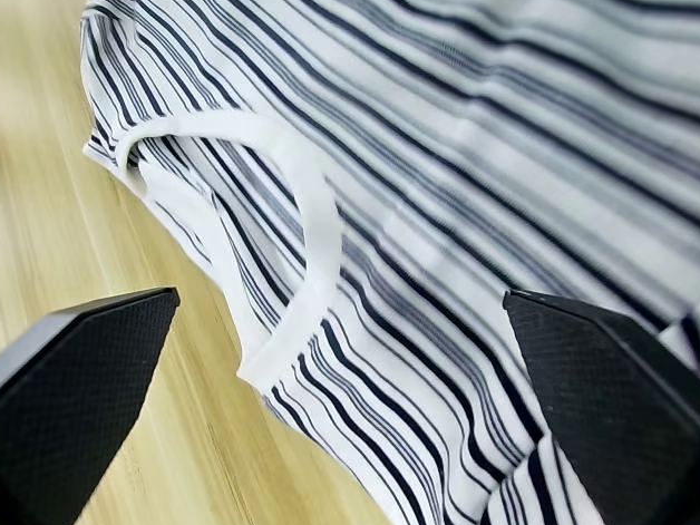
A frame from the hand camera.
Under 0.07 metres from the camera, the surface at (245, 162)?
no
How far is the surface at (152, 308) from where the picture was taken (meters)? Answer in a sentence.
From the lens, the surface at (152, 308) is about 0.086 metres away.
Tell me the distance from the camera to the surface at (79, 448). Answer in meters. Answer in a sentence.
From the viewpoint of this photo, the surface at (79, 448) is 0.061 metres away.
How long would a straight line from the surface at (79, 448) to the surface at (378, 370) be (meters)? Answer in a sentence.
The surface at (79, 448) and the surface at (378, 370) are 0.110 metres apart.
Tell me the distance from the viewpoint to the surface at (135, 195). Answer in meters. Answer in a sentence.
From the lens, the surface at (135, 195) is about 0.245 metres away.
